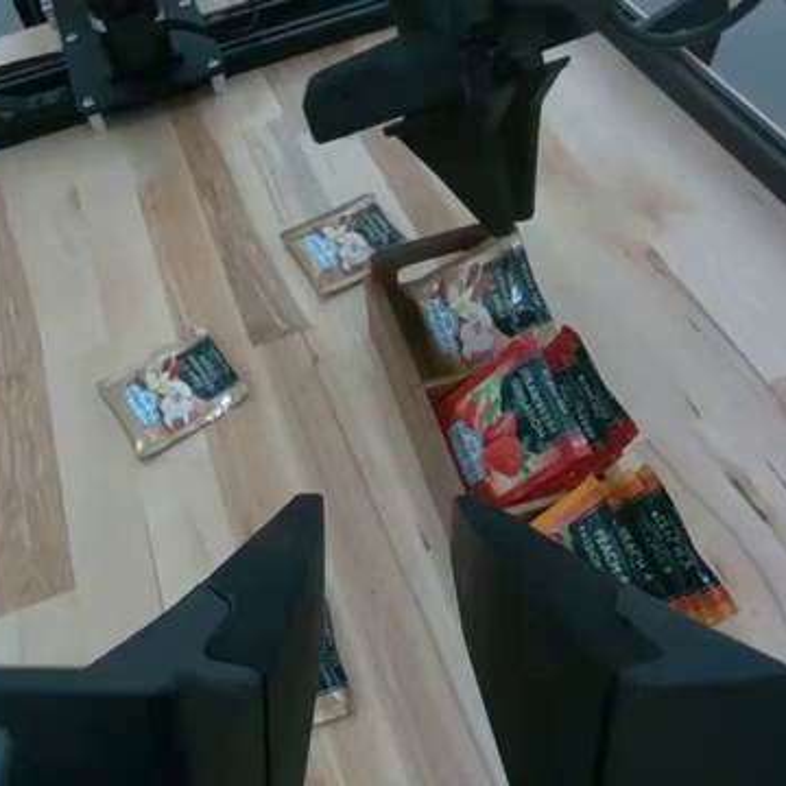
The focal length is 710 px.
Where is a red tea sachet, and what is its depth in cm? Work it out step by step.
Location: (520, 446)
Edge pixels: (481, 370), (538, 487)
Size in the image = √((538 - 481)² + (487 - 370)²) = 130 px
True size ≈ 6.4 cm
Depth = focal length × true size / size in the image = 710 × 6.4 / 130 = 35.0 cm
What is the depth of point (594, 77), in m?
0.55
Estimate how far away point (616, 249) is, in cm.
45.6
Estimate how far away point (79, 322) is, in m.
0.48
